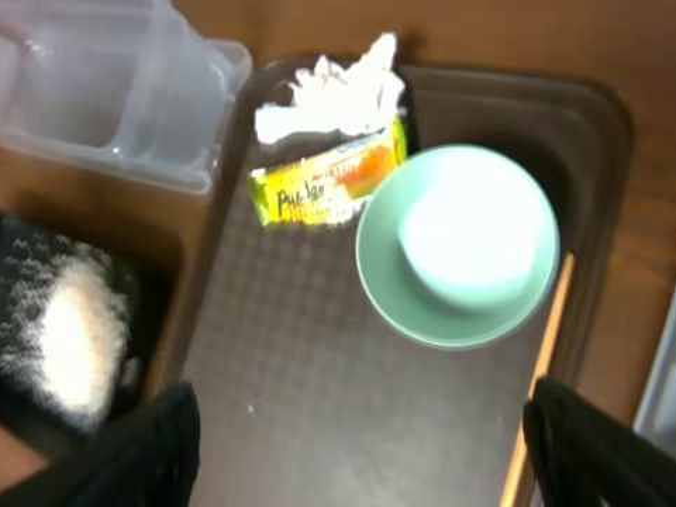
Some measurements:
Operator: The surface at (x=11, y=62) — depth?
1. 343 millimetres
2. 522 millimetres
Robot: 2
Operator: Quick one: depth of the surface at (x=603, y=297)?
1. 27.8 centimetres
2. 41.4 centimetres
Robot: 1
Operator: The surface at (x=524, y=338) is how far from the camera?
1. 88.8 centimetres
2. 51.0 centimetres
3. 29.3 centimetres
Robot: 3
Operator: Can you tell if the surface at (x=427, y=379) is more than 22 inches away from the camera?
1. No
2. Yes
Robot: 1
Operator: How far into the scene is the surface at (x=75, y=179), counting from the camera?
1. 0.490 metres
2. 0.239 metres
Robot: 1
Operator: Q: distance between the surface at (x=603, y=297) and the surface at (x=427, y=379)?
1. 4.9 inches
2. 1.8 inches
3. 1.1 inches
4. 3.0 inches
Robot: 1
